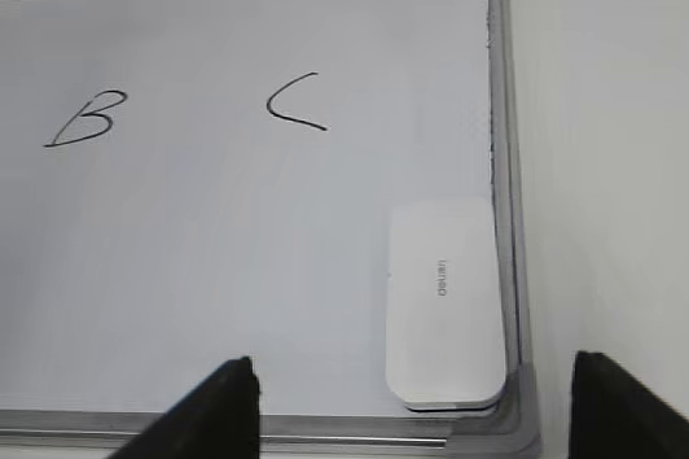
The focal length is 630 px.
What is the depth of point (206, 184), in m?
0.449
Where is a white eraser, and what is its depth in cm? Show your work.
Pixel: (444, 320)
Edges: (387, 306), (500, 302)
Size in pixels = sqrt((500 - 387)**2 + (306 - 302)**2) = 113 px
Real size ~ 6.3 cm
Depth = focal length * real size / size in pixels = 630 * 6.3 / 113 = 35.1 cm
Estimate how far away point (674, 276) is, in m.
0.375
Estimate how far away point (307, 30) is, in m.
0.542
